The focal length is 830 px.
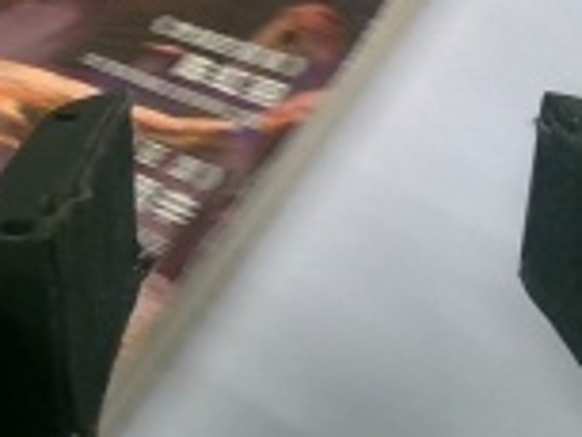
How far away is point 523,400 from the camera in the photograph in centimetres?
14.9

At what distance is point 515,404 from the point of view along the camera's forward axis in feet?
0.49

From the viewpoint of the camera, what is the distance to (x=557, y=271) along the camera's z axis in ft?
0.31

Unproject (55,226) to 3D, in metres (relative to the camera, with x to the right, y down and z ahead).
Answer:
(-0.020, 0.001, 0.071)

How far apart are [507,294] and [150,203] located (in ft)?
0.23

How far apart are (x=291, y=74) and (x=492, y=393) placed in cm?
7.4

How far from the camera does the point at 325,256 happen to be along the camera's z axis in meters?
0.17

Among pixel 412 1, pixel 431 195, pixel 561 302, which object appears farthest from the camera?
pixel 412 1

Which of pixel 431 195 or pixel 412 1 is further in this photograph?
pixel 412 1

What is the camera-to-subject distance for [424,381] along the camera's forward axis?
0.15 m

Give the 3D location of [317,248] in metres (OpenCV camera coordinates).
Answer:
(0.005, 0.006, 0.166)

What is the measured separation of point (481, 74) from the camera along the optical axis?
193 millimetres

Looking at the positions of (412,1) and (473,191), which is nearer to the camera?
(473,191)

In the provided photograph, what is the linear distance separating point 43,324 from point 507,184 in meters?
0.12

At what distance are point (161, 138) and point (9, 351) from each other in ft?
0.32

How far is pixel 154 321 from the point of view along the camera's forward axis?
0.14 metres

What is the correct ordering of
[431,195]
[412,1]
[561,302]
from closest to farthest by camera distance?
[561,302] → [431,195] → [412,1]

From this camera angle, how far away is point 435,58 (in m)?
0.20

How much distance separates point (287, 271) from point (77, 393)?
8.9 cm

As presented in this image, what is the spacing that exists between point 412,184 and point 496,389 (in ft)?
0.15

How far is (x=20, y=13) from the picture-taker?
0.617 ft

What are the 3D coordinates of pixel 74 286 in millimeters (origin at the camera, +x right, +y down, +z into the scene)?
(-20, 6, 75)
